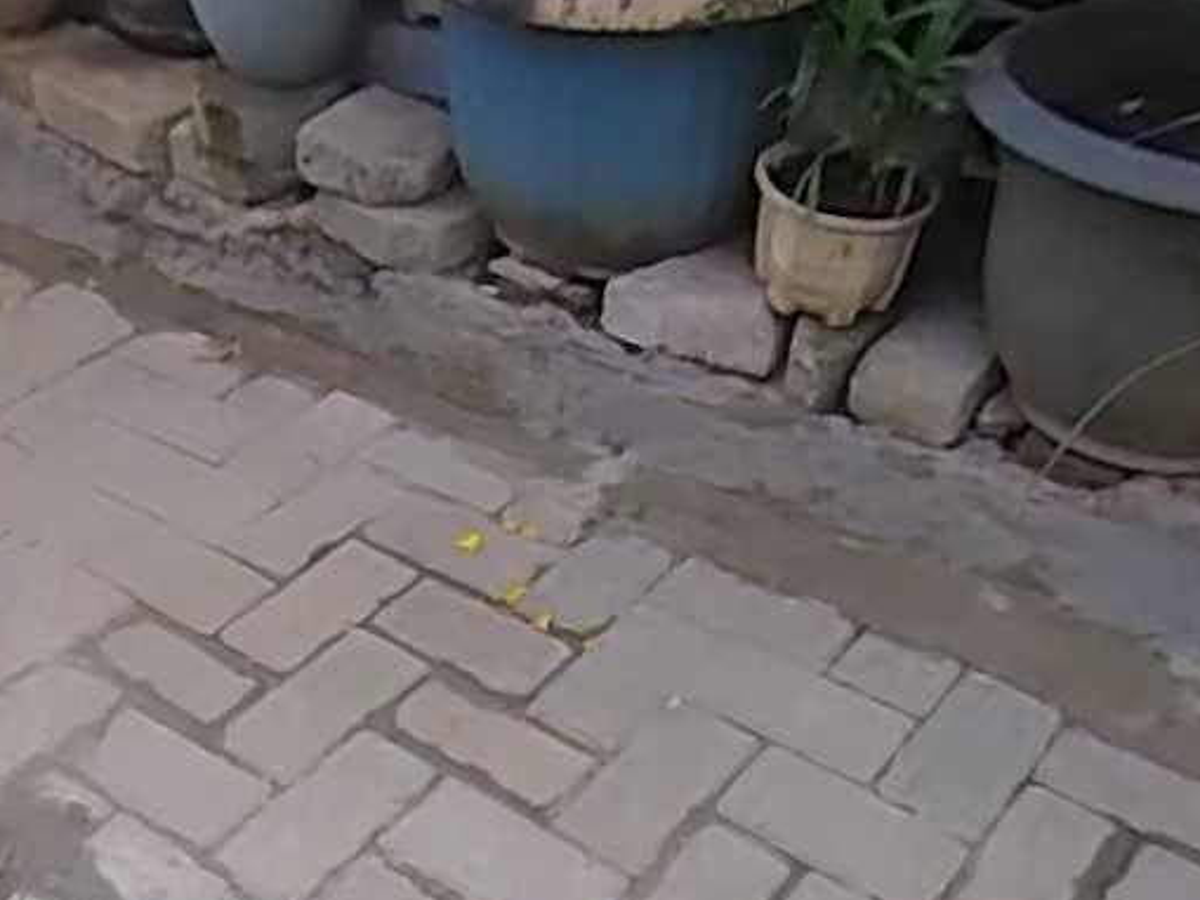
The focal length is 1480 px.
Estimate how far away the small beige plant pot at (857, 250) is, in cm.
154.7
